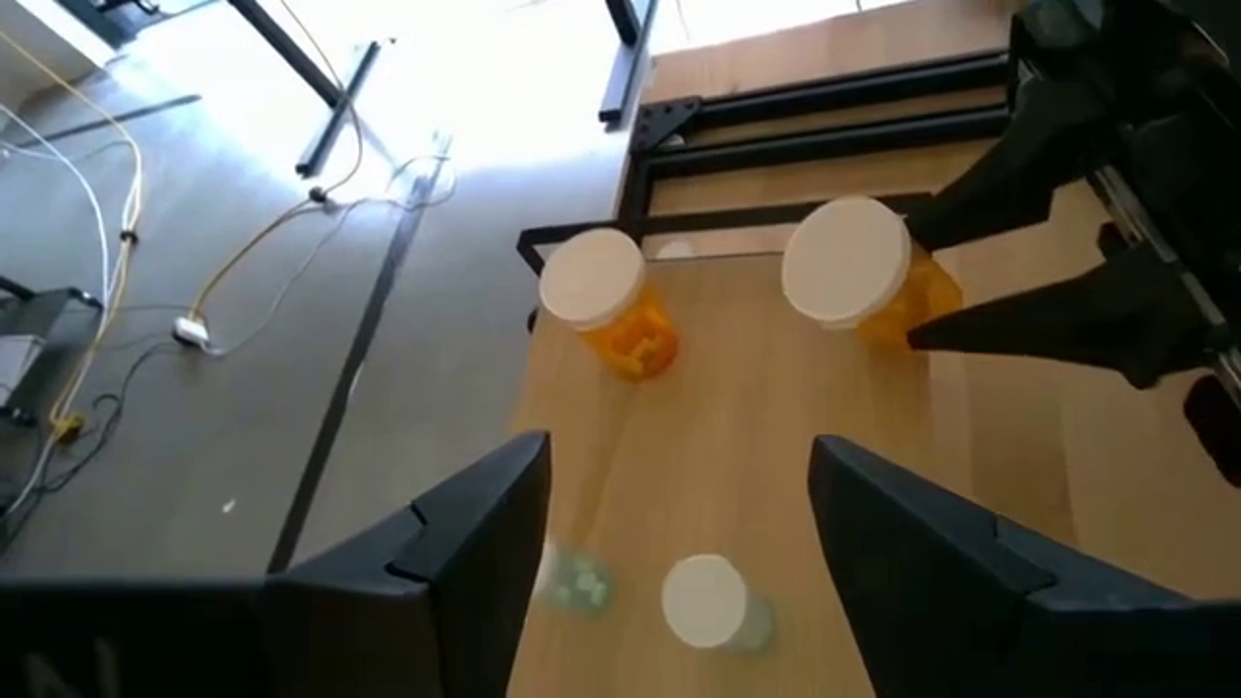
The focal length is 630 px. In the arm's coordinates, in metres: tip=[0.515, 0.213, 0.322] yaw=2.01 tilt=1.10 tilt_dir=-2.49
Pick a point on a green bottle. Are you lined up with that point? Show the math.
Green bottle: pixel (702, 596)
Spot straight below the gripper: (837, 682)
Gap right in the image ~ -0.028 m
Gap up in the image ~ 0.013 m
Image right, in the arm's axes = (cos(yaw), sin(yaw)) = (cos(2.01), sin(2.01)) = (-0.425, 0.905)
Image up, in the arm's axes = (-sin(yaw), cos(yaw)) = (-0.905, -0.425)
Move = gap right * image right + gap up * image up = -0.028 * (-0.425, 0.905) + 0.013 * (-0.905, -0.425) = (0.000, -0.031) m
Goal = tip + move = (0.515, 0.213) + (0.000, -0.031) = (0.515, 0.182) m
Length of the move = sqrt(0.000**2 + (-0.031)**2) = 0.031 m
Lined up (within 0.02 m)? 0.031 >= 0.02, so no
